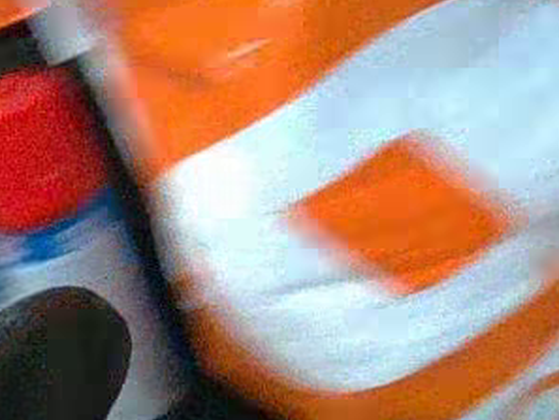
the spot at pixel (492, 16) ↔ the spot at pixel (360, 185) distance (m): 0.069
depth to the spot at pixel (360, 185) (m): 0.264
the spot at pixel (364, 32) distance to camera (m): 0.242
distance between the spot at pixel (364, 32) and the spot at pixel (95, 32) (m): 0.089
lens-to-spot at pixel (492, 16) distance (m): 0.250
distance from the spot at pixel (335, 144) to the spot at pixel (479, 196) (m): 0.059
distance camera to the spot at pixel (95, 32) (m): 0.260
